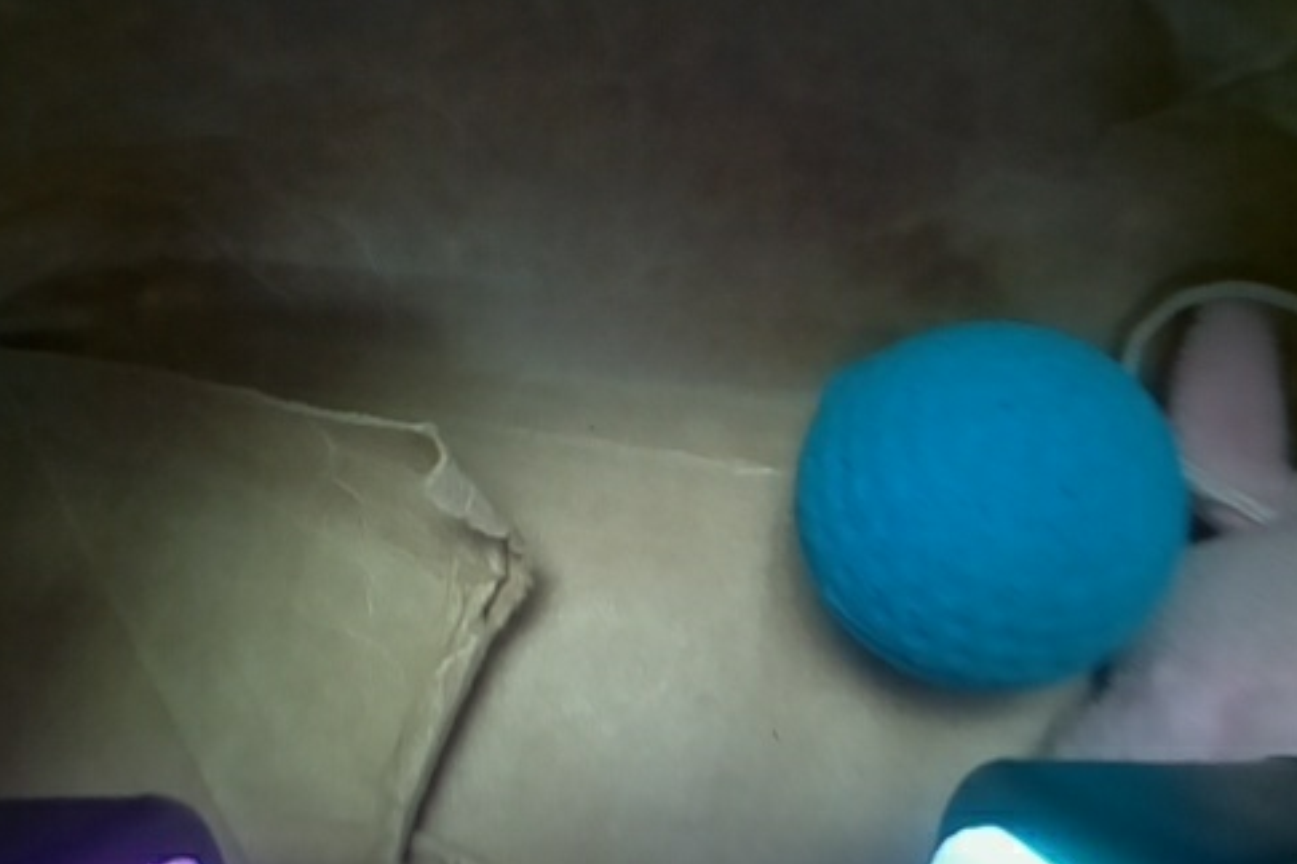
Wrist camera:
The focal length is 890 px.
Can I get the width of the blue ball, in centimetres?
3.8 centimeters
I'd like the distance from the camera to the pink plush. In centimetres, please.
8.1 centimeters
